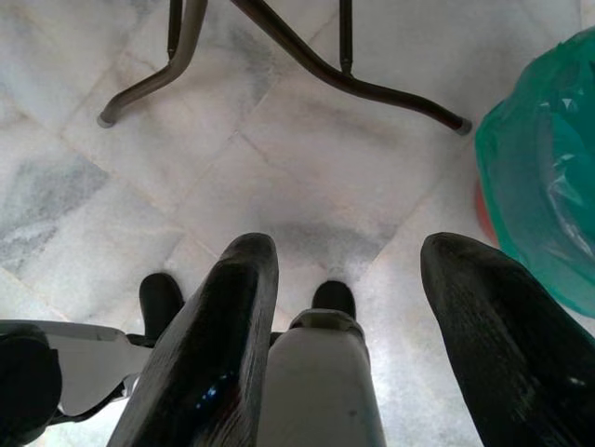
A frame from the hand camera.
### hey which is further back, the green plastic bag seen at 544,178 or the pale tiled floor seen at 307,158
That would be the pale tiled floor.

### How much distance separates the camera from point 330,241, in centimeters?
I'd estimate 62.1 cm.

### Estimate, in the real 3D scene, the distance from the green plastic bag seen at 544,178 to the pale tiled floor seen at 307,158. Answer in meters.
That's roughly 0.370 m.

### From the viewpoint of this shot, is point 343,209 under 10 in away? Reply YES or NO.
NO

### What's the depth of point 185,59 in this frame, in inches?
I'd say 18.6 in.

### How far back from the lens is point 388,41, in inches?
I'd say 25.2 in.

